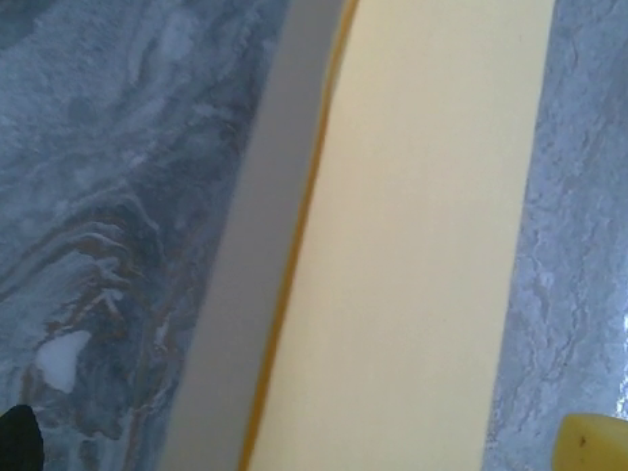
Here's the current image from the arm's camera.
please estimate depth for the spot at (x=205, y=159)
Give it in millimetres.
197 mm
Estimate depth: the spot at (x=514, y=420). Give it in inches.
6.4 in
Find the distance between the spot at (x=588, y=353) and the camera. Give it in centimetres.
16.7 cm
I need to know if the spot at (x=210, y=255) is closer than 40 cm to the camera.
yes
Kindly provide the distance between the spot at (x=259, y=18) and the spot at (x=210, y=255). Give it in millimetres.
99 mm
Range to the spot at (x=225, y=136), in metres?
0.199 m
